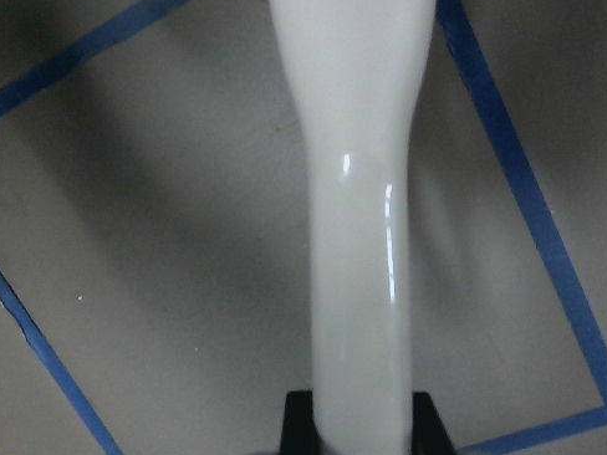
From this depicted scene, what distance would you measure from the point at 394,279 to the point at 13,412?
26.9 cm

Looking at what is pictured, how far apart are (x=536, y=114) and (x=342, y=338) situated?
0.431 ft

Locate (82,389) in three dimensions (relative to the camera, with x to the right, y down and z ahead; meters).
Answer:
(-0.112, 0.082, 0.297)

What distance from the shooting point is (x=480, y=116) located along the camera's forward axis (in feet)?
0.71

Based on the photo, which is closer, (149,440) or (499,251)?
(499,251)

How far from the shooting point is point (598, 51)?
20.0cm

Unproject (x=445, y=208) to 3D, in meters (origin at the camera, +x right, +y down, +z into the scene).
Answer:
(0.057, -0.008, 0.229)

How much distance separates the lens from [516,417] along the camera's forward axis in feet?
0.83

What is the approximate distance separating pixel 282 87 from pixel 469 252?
101 mm

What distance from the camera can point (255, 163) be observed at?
23.9cm

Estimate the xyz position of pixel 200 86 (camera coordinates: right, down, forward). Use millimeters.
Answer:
(-41, -57, 233)

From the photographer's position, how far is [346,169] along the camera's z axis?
0.413 feet

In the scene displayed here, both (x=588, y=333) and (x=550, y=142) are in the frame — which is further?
(x=588, y=333)

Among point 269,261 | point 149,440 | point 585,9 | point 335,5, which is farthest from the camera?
point 149,440

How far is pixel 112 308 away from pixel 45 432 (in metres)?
0.09

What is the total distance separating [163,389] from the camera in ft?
0.94

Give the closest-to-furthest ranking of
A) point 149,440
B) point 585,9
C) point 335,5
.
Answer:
point 335,5
point 585,9
point 149,440

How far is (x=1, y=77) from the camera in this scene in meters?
0.25

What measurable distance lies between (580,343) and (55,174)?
0.783 feet

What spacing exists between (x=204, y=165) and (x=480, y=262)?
0.12 meters

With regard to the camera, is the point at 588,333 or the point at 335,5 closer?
the point at 335,5

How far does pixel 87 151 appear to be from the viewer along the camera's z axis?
0.25m

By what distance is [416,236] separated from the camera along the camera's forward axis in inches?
9.27
